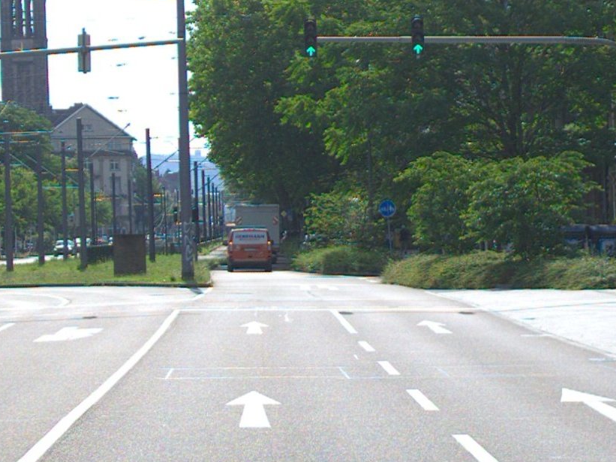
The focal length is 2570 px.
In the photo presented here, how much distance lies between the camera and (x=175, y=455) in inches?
687

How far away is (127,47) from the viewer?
55118 millimetres

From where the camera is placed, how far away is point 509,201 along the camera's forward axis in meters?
66.3

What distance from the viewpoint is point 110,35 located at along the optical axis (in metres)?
55.4

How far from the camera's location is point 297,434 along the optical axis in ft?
63.4

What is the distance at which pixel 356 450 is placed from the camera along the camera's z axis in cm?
1792

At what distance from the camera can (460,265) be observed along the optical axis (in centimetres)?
6963

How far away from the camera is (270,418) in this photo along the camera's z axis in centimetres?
2118
